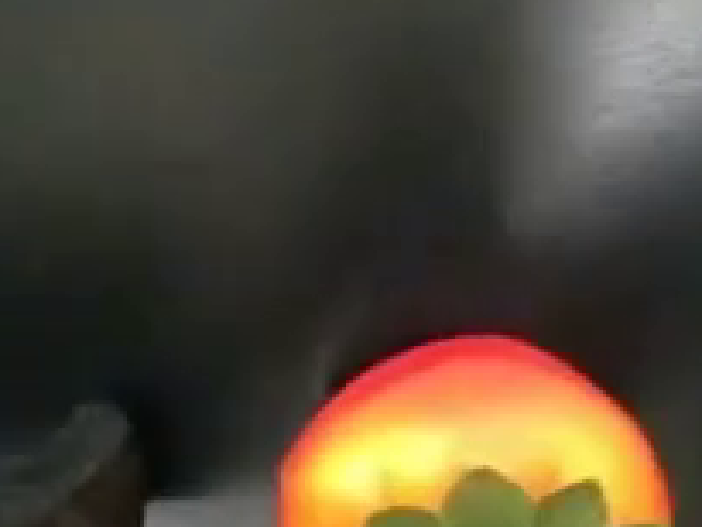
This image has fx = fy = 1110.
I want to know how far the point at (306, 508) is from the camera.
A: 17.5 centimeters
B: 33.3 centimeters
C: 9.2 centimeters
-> C
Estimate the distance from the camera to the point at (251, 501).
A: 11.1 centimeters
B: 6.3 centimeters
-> A
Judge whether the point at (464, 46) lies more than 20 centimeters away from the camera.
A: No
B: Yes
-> A
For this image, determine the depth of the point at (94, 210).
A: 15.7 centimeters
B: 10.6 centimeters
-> B
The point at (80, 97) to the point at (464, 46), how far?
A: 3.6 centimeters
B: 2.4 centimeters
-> A
